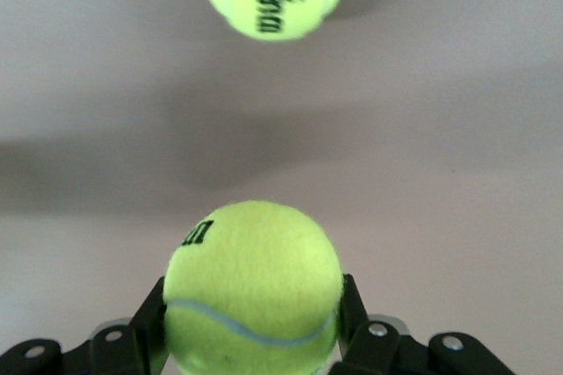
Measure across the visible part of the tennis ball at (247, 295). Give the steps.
Physical size ~ 6.0 cm
Endpoints: (163, 295), (341, 295)
Apparent size = 341 - 163 = 178 px
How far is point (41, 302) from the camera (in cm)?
43.6
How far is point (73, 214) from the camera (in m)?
0.349
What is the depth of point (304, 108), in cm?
25.7
